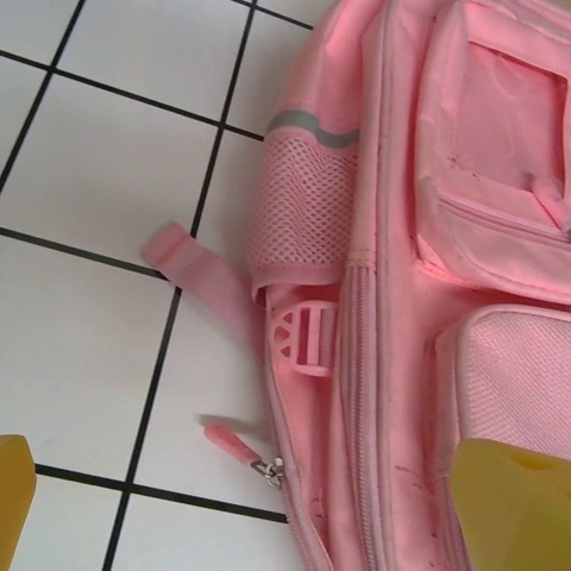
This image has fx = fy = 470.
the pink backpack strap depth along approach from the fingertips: 6.1 inches
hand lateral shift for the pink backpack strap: left: 1.0 inches
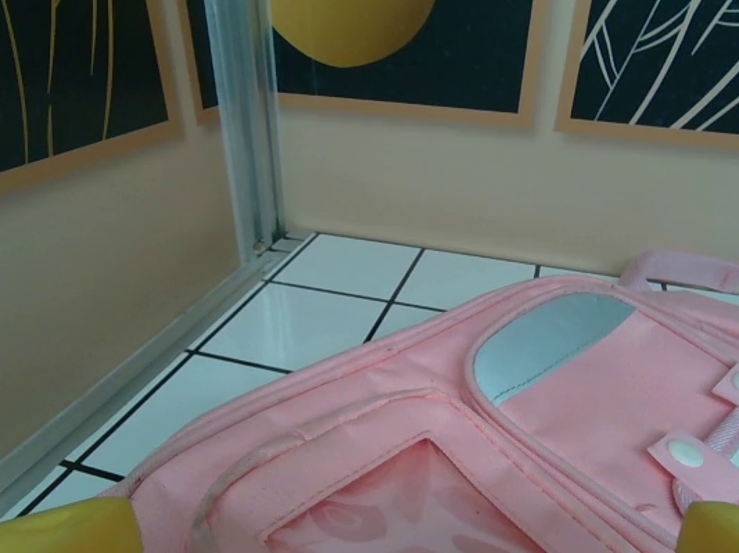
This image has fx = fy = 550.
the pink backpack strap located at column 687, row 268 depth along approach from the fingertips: 14.2 inches
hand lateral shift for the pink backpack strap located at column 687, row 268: right: 9.2 inches
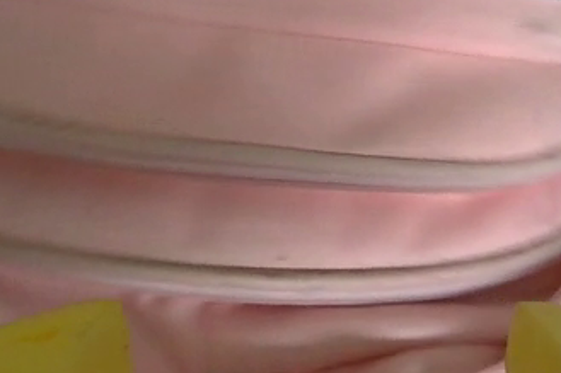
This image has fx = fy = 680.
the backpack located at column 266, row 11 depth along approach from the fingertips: 3.4 inches
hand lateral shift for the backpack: left: 0.5 inches
